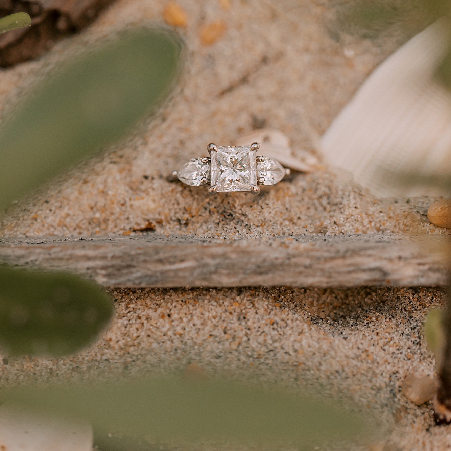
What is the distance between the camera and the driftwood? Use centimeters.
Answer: ~6.0cm
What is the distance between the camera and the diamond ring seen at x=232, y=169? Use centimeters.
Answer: ~6.7cm
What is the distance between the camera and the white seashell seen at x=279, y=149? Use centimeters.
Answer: ~7.2cm
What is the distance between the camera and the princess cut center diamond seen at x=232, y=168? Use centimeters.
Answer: ~6.7cm
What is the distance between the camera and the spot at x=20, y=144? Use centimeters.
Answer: ~3.3cm
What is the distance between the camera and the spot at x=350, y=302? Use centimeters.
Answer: ~6.6cm
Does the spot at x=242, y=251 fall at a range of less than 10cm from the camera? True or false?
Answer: True
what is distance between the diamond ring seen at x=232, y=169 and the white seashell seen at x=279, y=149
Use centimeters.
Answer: ~0.9cm
